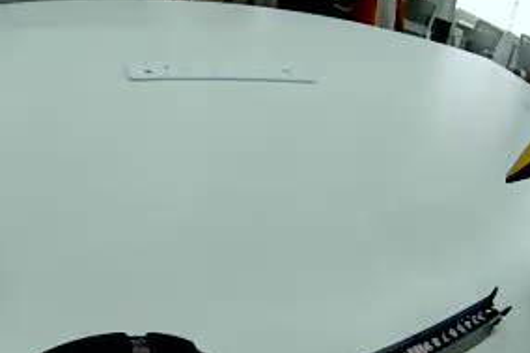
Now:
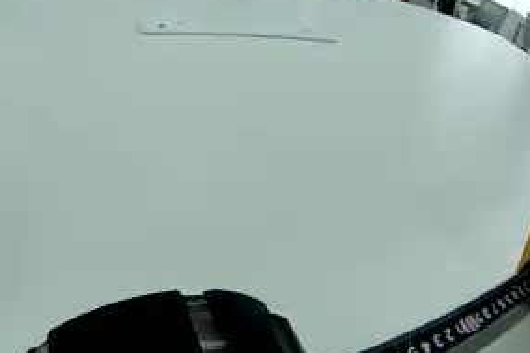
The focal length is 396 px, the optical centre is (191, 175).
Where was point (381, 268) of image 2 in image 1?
[343, 304]
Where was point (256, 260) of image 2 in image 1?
[226, 298]
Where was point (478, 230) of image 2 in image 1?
[445, 266]
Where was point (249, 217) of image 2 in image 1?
[222, 258]
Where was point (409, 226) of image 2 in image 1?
[375, 265]
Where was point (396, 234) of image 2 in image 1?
[361, 272]
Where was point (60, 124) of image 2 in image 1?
[54, 167]
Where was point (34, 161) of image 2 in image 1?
[30, 203]
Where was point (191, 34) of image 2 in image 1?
[180, 75]
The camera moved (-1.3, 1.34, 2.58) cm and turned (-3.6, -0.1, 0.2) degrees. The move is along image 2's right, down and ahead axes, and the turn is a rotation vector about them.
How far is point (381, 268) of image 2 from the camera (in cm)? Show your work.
In image 1: (343, 304)
Lens distortion: too large to triangulate
Estimated depth ≈ 20.6 cm
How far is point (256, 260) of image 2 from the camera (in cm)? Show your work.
In image 1: (226, 298)
Lens distortion: small
Corrected for the turn = (226, 298) rotated by (3.6, 0.1, -0.2) degrees = (226, 271)
Parallax in x = 226 - 256 = -30 px
Pixels from centre = 226 - 191 = 35 px
Depth = (focal length × move right - pixels from centre × move ahead) / parallax = (396 × (-1.3) - 35 × 2.58) / (-30) = (-514.8 - 90.3) / (-30) = -605.1 / (-30) = 20.2 cm
